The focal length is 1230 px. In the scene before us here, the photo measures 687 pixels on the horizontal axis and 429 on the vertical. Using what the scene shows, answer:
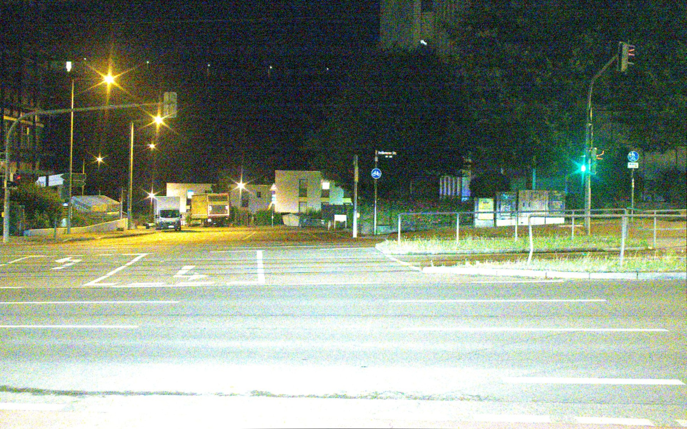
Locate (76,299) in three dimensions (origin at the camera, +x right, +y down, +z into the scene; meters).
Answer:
(-3.91, 1.31, 18.07)

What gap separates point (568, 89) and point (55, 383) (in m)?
42.1

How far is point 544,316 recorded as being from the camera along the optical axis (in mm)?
15485

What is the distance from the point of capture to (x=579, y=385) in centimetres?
1029

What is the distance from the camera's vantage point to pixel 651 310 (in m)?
16.1

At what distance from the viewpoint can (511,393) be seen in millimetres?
9854

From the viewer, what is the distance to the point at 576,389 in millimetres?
10139

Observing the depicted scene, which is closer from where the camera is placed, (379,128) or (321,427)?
(321,427)

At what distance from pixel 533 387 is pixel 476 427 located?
191cm

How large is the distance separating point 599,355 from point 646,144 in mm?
38300

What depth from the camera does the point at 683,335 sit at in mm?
13640

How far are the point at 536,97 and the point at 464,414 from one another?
40.7m

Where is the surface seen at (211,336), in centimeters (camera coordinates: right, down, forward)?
(-141, 137, 1331)

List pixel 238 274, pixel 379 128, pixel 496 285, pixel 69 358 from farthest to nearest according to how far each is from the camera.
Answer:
1. pixel 379 128
2. pixel 238 274
3. pixel 496 285
4. pixel 69 358

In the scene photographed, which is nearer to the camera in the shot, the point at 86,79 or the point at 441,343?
the point at 441,343

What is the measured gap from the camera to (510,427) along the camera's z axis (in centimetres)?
838

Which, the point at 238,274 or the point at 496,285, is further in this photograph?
the point at 238,274

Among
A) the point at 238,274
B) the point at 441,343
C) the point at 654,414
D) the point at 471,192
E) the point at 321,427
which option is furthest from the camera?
the point at 471,192

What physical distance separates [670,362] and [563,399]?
244 centimetres

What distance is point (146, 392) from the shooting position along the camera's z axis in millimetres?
9746

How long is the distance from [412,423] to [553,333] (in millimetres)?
5636

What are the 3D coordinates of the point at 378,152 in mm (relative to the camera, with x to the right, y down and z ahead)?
(1698, -2624, 55810)

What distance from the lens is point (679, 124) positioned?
173ft
